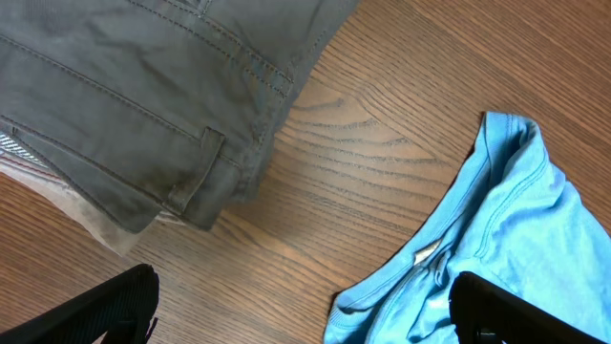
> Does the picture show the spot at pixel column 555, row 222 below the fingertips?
nope
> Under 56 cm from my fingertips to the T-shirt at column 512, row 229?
yep
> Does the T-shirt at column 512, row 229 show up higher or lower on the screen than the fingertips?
higher
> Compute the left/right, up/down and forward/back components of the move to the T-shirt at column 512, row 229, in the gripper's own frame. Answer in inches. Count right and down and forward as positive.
6.8, 3.3, 5.5
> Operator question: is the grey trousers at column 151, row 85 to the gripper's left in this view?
yep
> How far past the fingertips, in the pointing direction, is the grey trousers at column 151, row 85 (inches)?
3.4
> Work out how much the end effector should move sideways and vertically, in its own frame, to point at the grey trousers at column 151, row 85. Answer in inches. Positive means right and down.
-3.0, -1.7
